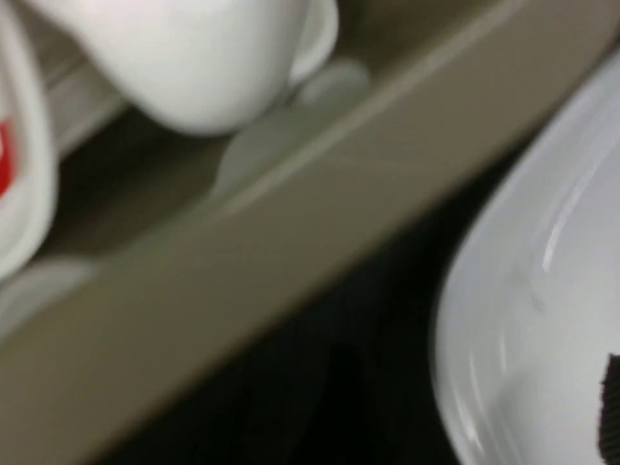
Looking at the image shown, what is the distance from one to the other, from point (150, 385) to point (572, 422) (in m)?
0.136

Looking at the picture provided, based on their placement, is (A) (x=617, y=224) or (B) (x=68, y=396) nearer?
(B) (x=68, y=396)

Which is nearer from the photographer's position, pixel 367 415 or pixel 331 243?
pixel 331 243

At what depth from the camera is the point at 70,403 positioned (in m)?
0.059

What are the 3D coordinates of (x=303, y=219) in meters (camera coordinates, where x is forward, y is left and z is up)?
(0.064, 0.001, 0.001)

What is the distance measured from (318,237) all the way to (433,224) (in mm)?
91

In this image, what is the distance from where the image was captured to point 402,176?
0.219ft

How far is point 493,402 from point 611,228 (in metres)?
0.056

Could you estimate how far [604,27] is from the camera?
7.2 cm

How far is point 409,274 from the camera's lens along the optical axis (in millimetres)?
152

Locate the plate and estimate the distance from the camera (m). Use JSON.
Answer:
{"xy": [569, 226], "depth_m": 0.159}

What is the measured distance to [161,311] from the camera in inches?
2.38

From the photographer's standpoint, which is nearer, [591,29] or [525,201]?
[591,29]

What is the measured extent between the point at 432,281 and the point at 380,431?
0.041 m

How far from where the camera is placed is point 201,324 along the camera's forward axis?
6.1 cm

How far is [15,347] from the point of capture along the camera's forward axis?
58 millimetres

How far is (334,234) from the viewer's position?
0.212 feet

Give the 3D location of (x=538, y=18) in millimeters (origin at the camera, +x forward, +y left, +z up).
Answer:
(70, -26, 25)
